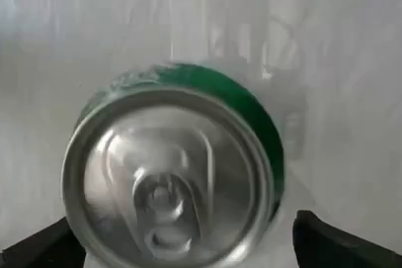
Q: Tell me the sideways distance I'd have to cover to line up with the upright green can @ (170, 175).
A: 8 mm left
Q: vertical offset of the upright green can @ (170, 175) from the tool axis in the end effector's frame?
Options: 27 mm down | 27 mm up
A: 27 mm up
